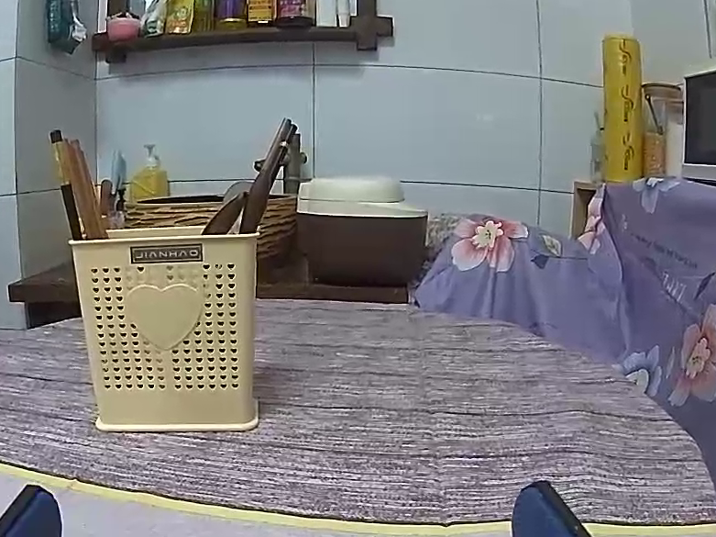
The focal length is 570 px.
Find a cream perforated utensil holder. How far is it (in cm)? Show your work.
Location: (164, 296)
Edge pixels: (84, 330), (253, 328)
Size in the image = √((253 − 84)² + (330 − 328)²) = 169 px
True size ≈ 13.0 cm
Depth = focal length × true size / size in the image = 570 × 13.0 / 169 = 43.8 cm
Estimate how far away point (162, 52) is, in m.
1.345
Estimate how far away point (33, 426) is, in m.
0.441
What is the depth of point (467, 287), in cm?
93.0
